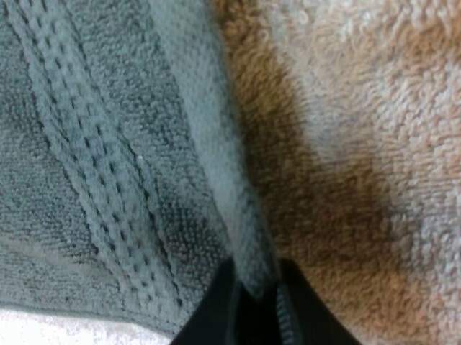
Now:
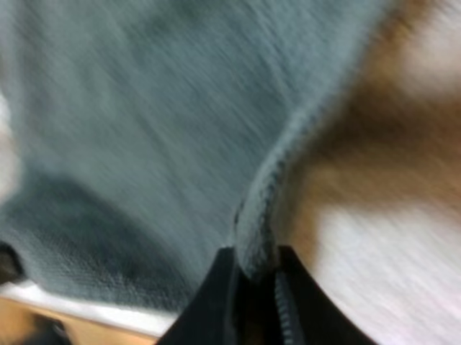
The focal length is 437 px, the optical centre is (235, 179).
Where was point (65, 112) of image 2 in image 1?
out of view
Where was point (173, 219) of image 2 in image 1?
out of view
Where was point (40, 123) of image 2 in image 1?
out of view
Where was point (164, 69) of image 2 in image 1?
out of view
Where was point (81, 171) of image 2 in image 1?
out of view
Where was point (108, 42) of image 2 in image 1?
out of view
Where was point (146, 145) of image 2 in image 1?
out of view
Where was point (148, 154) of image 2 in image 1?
out of view
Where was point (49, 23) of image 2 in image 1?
out of view
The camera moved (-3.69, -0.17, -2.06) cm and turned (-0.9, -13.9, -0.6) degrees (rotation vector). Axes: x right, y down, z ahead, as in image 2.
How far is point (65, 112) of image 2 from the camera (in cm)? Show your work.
In image 1: out of view, so can't triangulate
Depth: about 30.6 cm
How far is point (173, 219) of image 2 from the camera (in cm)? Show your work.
In image 1: out of view, so can't triangulate
Depth: about 27.2 cm
